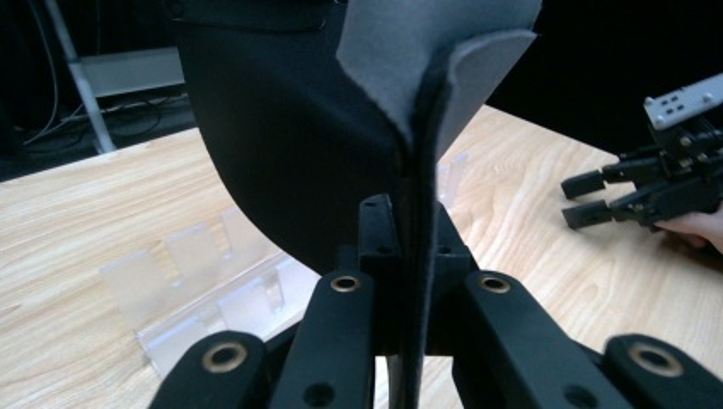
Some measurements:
- Say which is nearer to the lens: pixel [53, 80] or pixel [273, 328].
- pixel [273, 328]
- Of pixel [249, 227] and pixel [45, 227], which lies nearer to the camera?
- pixel [249, 227]
- What is the depth value of pixel [40, 126]?
- ~141.5 centimetres
